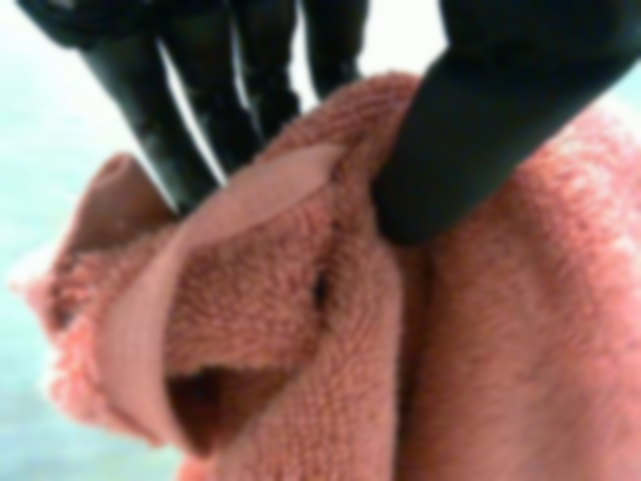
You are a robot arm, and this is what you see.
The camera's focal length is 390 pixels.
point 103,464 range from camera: 0.52 metres
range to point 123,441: 0.53 metres
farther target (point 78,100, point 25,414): point 78,100
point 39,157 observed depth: 0.58 metres
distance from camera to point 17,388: 0.52 metres
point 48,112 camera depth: 0.60 metres
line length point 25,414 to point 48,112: 0.44 metres
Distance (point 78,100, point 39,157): 0.11 metres
